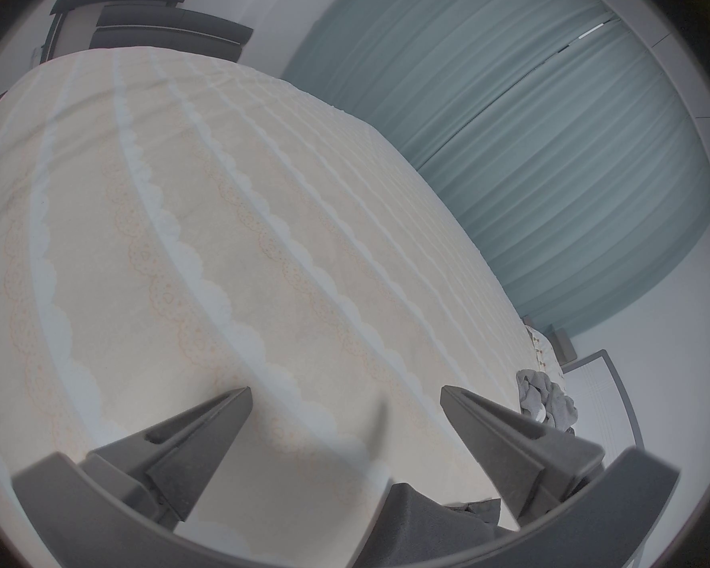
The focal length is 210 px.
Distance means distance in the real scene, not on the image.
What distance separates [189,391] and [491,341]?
477mm

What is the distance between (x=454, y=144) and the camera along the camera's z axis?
110.1cm

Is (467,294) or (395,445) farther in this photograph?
(467,294)

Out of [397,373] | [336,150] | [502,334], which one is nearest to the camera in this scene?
[397,373]

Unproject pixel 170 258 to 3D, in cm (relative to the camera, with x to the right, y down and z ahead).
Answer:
(-10.0, -1.5, 8.9)

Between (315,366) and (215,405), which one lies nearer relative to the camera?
(215,405)

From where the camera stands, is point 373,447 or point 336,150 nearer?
point 373,447

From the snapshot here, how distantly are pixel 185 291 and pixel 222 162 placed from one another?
0.130 meters

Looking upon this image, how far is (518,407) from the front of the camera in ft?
1.098

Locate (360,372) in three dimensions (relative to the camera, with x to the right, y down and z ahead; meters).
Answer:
(0.004, 0.061, 0.135)

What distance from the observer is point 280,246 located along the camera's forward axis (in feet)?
0.481

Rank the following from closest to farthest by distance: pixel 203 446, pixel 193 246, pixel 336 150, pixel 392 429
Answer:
pixel 203 446 → pixel 193 246 → pixel 392 429 → pixel 336 150

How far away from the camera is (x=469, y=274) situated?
0.526m

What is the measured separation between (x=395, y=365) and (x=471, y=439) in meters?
0.100

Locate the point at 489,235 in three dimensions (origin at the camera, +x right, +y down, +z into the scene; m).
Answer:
(0.882, -0.322, 1.221)

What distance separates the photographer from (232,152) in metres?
0.162

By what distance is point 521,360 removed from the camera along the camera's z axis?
0.545 m

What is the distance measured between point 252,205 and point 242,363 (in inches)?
4.69

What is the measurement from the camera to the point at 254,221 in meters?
0.141

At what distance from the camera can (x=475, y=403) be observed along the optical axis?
0.222ft

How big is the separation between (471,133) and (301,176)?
1.388 m

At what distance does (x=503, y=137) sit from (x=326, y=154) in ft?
4.363

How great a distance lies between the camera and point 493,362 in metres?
0.327
